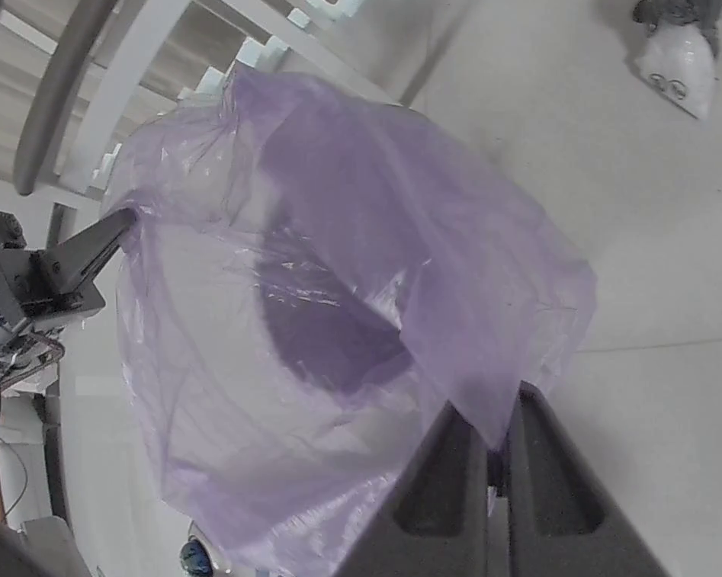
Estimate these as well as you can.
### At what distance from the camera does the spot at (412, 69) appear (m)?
0.593

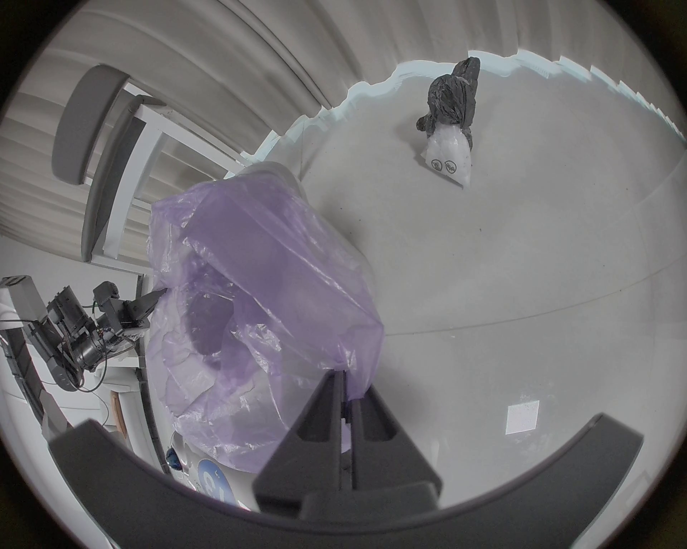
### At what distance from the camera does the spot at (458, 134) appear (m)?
0.229

